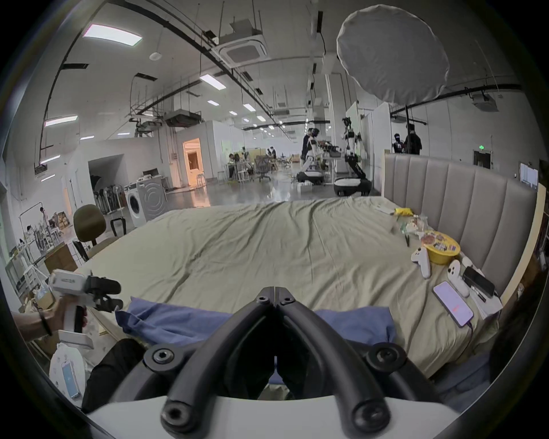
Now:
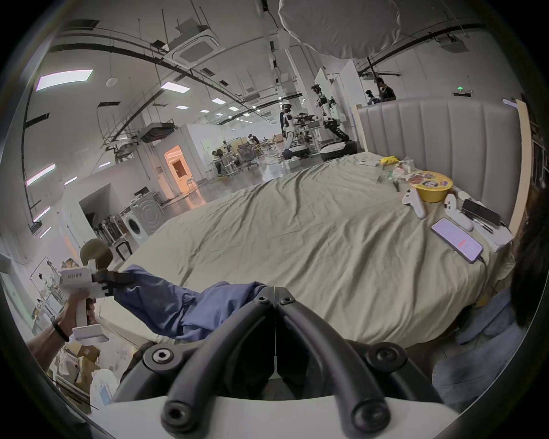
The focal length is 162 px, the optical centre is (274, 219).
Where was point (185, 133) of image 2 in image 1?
[209, 129]
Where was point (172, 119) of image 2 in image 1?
[200, 112]
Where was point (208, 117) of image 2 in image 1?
[234, 120]
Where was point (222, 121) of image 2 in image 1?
[246, 127]
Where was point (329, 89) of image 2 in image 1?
[358, 124]
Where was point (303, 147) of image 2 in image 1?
[318, 174]
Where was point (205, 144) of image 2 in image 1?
[224, 145]
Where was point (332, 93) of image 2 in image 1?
[360, 129]
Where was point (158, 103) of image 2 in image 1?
[191, 92]
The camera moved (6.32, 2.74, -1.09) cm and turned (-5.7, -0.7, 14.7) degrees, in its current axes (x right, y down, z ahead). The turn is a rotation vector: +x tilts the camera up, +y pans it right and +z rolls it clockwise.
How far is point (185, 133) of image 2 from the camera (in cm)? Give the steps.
In image 1: (209, 129)
Lens distortion: too large to triangulate
Estimated depth ≈ 596.4 cm
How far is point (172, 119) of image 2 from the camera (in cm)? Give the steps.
In image 1: (200, 112)
Lens distortion: too large to triangulate
Estimated depth ≈ 578.9 cm
